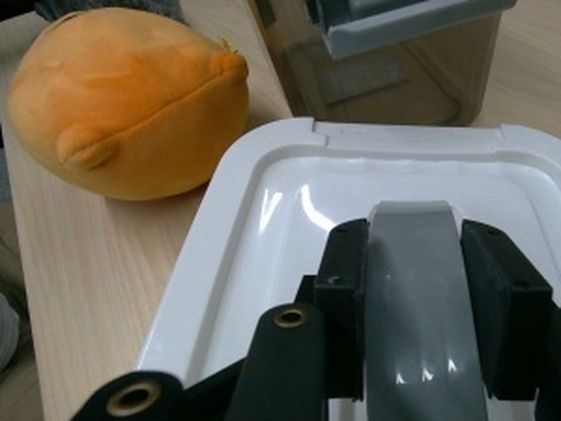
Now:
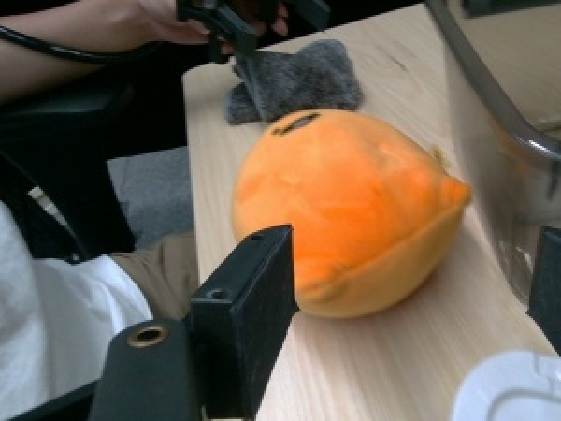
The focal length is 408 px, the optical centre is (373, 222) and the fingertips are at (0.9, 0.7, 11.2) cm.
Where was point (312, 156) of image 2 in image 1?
[74, 40]
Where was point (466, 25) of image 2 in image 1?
out of view
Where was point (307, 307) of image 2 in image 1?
[87, 175]
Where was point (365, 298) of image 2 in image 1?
[151, 163]
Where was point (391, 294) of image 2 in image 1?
[185, 165]
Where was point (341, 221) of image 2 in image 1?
[103, 89]
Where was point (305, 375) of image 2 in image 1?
[123, 255]
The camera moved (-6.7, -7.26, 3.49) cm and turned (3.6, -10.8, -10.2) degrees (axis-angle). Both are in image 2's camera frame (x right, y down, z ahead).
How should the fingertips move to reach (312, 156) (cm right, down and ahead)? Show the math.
Same point in image 1: (74, 40)
Lens distortion: small
Without the rotation = (74, 40) rotated by (-3.6, 10.8, 10.2) degrees = (213, 49)
Disparity in y = 49 − 156 = -107 px
Pixels from centre = 49 − 222 = -173 px
Depth = (focal length × move down − pixels from centre × move ahead) / disparity = (408 × (-7.26) − (-173) × 3.49) / (-107) = (-2962.08 − (-603.77)) / (-107) = -2358.31 / (-107) = 22.0 cm
Right of the camera = (x − centre x) × depth / focal length = (312 − 373) × 22.0 / 408 = -3.3 cm
Down from the camera = (y − centre y) × depth / focal length = (156 − 222) × 22.0 / 408 = -3.6 cm
From the fingertips = (right, down, depth) − fingertips = (-3.3, -3.6, 22.0) − (0.9, 0.7, 11.2) = (-4.2, -4.3, 10.8) cm
Between the fingers? no
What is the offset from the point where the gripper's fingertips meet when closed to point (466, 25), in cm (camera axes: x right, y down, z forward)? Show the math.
Same point in image 1: out of view, so can't triangulate
Estimated depth ≈ 31.6 cm
Right of the camera = (x − centre x) × depth / focal length = (466 − 373) × 31.6 / 408 = 7.2 cm
Down from the camera = (y − centre y) × depth / focal length = (25 − 222) × 31.6 / 408 = -15.3 cm
From the fingertips = (right, down, depth) − fingertips = (7.2, -15.3, 31.6) − (0.9, 0.7, 11.2) = (6.3, -16.0, 20.4) cm
Between the fingers? no
